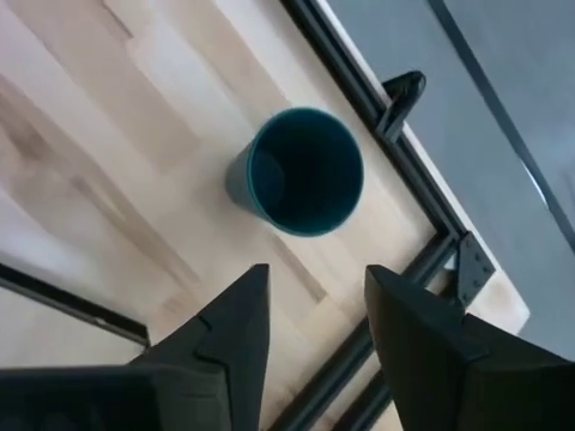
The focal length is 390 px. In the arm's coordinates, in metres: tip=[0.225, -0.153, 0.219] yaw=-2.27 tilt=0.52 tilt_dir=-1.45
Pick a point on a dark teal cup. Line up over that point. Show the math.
Dark teal cup: pixel (296, 172)
Where the gripper would land: (201, 237)
Offset right in the image ≈ 0.078 m
Offset up in the image ≈ 0.055 m
Image right, in the arm's axes = (cos(yaw), sin(yaw)) = (cos(-2.27), sin(-2.27)) = (-0.644, -0.765)
Image up, in the arm's axes = (-sin(yaw), cos(yaw)) = (0.765, -0.644)
Move = offset right × image right + offset up × image up = 0.078 × (-0.644, -0.765) + 0.055 × (0.765, -0.644) = (-0.008, -0.095) m
Target = tip + move = (0.225, -0.153) + (-0.008, -0.095) = (0.217, -0.248) m
Distance to move = √((-0.008)² + (-0.095)²) = 0.095 m
Already lined up (within 0.02 m)? 0.095 ≥ 0.02, so no
